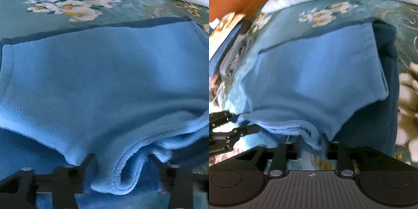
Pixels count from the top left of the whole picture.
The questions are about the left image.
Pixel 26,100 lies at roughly 17.1 cm from the camera.
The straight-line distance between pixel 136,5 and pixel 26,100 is 40.5 cm.
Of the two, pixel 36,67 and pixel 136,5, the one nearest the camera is pixel 36,67.
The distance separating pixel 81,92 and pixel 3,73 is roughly 8.9 cm.
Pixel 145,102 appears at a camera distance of 20.4 cm.
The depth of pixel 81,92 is 19.5 cm.
